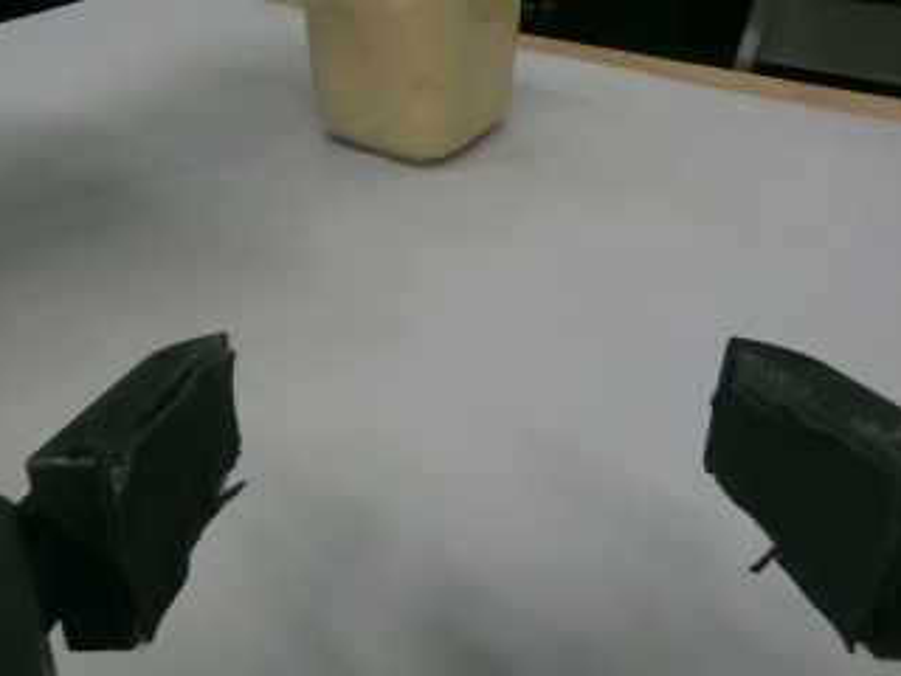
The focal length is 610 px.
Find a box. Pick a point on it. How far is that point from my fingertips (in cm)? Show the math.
Where the fingertips would meet: pixel (458, 373), depth ~ 11.2 cm
Box: pixel (412, 77), depth ~ 26.4 cm
Ahead = object depth - fingertip depth = 26.4 - 11.2 = 15.2 cm
Right of the fingertips ~ -0.8 cm
Down from the fingertips ~ -11.9 cm
Distance = sqrt(ahead**2 + right**2 + down**2) = sqrt(15.2**2 + (-0.8)**2 + (-11.9)**2) = 19.3 cm
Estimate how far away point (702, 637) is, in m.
0.134
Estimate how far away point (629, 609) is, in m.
0.139
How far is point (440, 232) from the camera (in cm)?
25.4
